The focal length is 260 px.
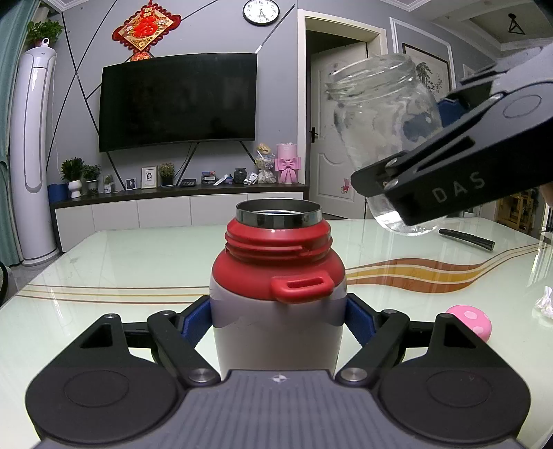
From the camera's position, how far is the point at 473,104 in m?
0.11

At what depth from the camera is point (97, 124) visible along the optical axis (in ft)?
4.91

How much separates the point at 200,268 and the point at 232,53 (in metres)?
1.75

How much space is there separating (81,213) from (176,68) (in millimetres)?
1208

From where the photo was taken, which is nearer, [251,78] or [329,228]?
[329,228]

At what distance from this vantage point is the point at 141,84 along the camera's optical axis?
4.585 ft

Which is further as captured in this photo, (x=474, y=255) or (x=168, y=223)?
(x=168, y=223)

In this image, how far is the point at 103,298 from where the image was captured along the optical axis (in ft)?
0.92

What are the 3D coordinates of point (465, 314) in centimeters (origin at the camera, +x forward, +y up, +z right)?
(20.7, -7.8, 19.3)

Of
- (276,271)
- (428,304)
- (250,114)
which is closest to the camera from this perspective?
(276,271)

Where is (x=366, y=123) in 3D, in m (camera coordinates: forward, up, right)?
(0.119, 0.060, 0.046)

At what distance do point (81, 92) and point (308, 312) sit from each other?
7.772 feet

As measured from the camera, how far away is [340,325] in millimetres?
120

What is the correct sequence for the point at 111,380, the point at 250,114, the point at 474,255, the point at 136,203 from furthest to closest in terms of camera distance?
1. the point at 250,114
2. the point at 136,203
3. the point at 474,255
4. the point at 111,380

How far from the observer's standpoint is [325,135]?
256.5cm

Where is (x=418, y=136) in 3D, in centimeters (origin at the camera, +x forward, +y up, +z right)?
(11.5, 5.4, 7.4)

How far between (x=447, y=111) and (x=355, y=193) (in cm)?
244.9

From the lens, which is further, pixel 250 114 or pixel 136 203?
pixel 250 114

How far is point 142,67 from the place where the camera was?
4.438ft

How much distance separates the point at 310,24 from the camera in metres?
1.69

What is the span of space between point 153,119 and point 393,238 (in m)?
1.70

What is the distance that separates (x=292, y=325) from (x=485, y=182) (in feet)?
0.30

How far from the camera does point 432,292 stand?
0.31 metres
